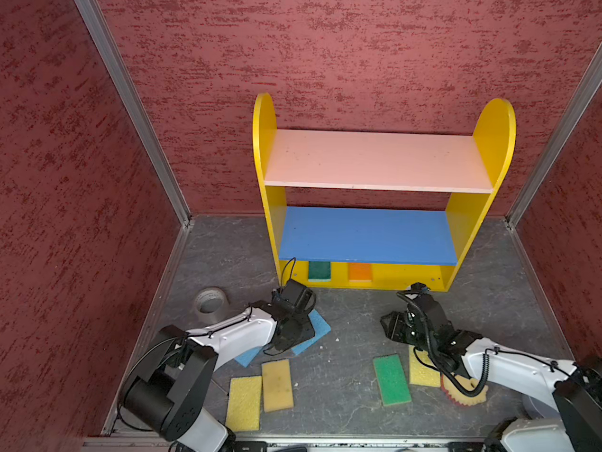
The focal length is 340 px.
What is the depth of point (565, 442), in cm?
51.0
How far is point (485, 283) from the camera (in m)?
1.066
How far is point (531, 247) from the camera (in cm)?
119.3
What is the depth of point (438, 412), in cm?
82.5
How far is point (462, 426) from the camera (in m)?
0.805
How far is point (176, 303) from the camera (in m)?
1.019
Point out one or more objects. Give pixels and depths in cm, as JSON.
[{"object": "tan yellow sponge", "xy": [276, 376], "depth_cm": 85.8}, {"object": "dark green scouring sponge", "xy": [319, 272], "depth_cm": 105.6}, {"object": "yellow sponge", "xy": [244, 414], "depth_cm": 80.3}, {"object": "clear tape roll", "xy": [208, 300], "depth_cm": 101.1}]
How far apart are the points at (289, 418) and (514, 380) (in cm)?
50.9
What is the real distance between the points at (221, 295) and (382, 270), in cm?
48.8
